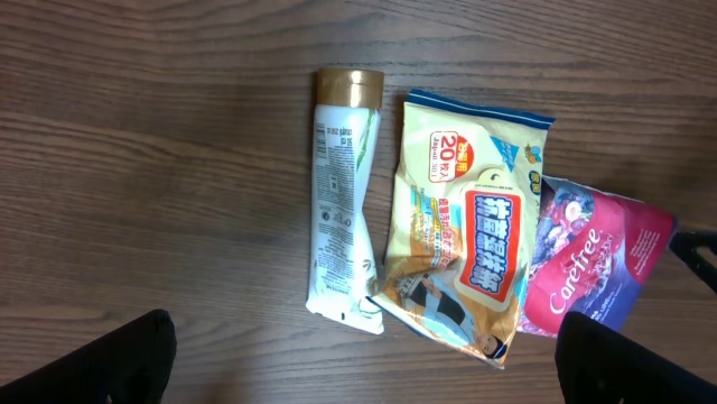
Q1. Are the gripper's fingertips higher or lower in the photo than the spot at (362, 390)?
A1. higher

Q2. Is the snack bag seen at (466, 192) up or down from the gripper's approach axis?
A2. down

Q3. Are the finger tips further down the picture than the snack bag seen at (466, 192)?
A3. yes

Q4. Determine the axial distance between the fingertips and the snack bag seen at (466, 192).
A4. 18.6 centimetres

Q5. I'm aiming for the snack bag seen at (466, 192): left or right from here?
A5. right

